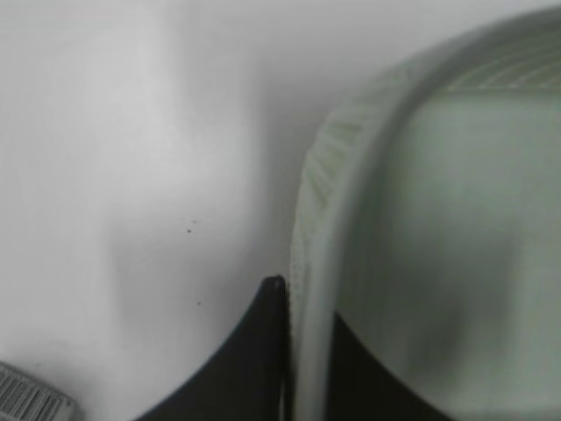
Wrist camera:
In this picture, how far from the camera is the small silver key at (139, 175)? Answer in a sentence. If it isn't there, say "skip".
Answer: skip
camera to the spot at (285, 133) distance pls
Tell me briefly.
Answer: 15.3 cm or so.
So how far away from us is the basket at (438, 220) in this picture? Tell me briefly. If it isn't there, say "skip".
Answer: 16.3 cm, roughly.
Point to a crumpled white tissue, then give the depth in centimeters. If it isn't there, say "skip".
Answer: skip
